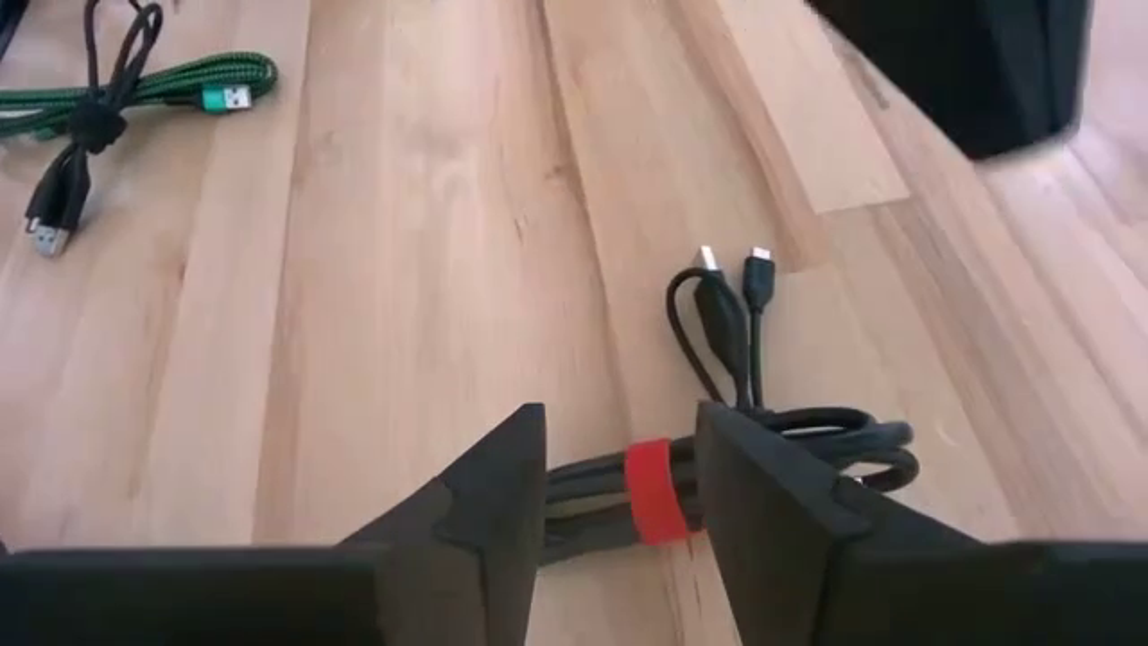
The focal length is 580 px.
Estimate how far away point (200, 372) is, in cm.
23.7
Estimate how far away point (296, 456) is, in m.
0.215
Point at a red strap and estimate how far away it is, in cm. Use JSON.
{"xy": [650, 488], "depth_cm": 16.4}
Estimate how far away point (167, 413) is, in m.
0.229
